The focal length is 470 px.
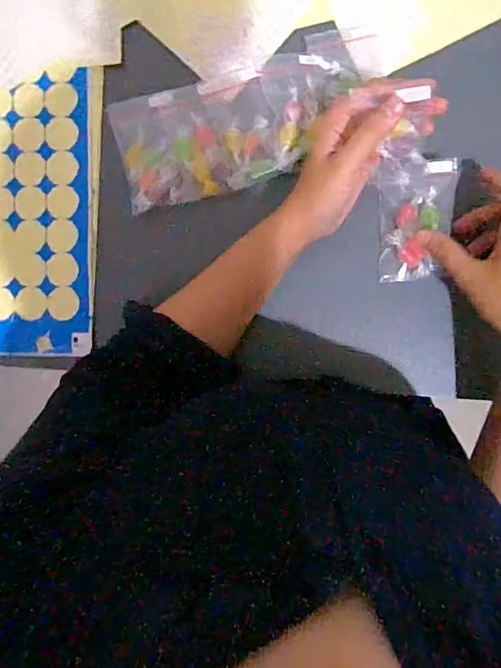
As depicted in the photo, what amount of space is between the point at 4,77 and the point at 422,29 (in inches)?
14.33

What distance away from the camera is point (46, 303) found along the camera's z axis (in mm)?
420

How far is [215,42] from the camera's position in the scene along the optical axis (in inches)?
15.65

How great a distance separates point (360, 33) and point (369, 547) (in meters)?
0.417

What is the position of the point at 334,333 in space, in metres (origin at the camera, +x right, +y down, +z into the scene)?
(0.076, -0.001, 0.426)

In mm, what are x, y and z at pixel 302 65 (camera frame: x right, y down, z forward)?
(44, -224, 386)

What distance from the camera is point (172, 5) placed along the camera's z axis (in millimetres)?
403

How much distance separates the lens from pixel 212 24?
1.308 ft

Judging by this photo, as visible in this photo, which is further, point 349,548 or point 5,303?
point 5,303

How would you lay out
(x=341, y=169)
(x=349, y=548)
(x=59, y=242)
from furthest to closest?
(x=59, y=242)
(x=349, y=548)
(x=341, y=169)

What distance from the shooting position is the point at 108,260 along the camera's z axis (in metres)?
0.412

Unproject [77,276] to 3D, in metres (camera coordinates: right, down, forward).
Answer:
(-0.155, -0.051, 0.416)

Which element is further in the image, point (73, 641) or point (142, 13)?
point (142, 13)

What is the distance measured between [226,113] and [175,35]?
0.088m

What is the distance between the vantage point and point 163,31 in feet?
1.320

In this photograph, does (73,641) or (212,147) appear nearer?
(73,641)

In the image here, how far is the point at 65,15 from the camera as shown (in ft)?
1.326

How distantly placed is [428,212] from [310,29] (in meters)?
0.183

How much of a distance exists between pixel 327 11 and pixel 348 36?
2.8cm

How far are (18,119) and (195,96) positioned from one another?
0.164m

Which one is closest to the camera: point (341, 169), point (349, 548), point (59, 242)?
point (341, 169)

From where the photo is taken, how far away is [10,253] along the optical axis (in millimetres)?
424

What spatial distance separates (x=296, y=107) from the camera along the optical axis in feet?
1.248
